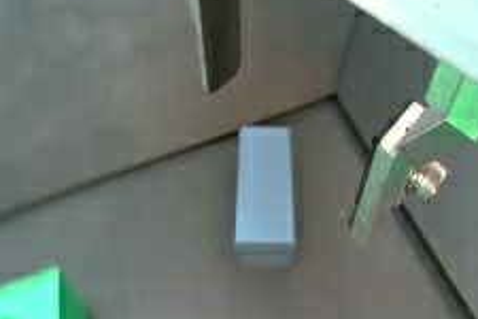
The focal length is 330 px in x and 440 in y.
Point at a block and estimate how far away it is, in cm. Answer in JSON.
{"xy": [264, 198], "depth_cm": 28.9}
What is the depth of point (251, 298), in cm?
28.1
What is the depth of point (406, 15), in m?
0.072
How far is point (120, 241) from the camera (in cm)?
30.3
